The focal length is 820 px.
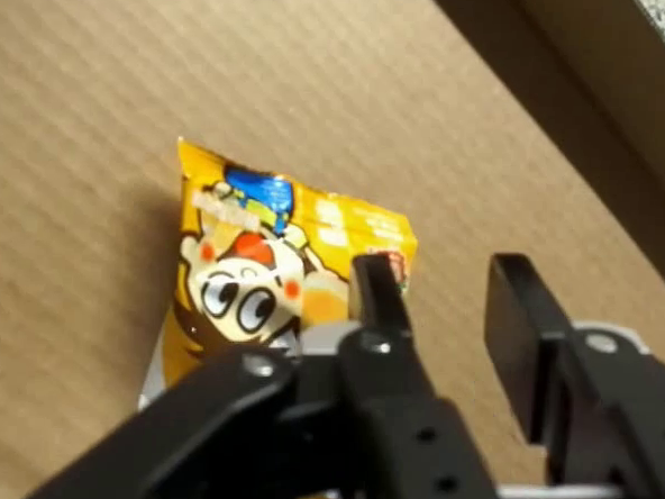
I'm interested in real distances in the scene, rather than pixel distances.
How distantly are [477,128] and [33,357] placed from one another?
17.2 centimetres

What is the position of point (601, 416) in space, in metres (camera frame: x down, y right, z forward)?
(0.022, 0.035, 0.110)

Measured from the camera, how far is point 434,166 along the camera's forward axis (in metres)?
0.288

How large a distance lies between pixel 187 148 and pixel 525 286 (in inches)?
4.12

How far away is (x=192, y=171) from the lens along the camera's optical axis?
8.48 inches

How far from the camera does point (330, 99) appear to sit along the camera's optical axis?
0.868 ft

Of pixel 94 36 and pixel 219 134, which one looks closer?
pixel 94 36

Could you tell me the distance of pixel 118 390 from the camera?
8.90 inches

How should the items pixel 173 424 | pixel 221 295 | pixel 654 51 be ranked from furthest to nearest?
pixel 654 51 > pixel 221 295 > pixel 173 424

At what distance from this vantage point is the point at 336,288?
0.223 meters

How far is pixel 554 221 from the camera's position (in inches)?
12.59

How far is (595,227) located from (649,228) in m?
0.031

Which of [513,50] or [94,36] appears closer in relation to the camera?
[94,36]

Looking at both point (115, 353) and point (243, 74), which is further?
point (243, 74)

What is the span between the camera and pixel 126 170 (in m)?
0.227

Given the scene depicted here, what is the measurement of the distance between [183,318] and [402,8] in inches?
5.35

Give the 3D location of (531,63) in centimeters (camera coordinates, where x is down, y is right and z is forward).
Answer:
(-7.0, 7.5, 31.2)

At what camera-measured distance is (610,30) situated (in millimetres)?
284

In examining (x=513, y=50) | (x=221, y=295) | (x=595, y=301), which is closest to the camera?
(x=221, y=295)

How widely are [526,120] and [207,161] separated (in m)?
0.142

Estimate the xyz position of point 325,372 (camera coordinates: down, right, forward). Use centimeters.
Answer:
(1.9, -0.1, 12.8)

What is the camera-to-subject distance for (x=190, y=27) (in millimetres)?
238
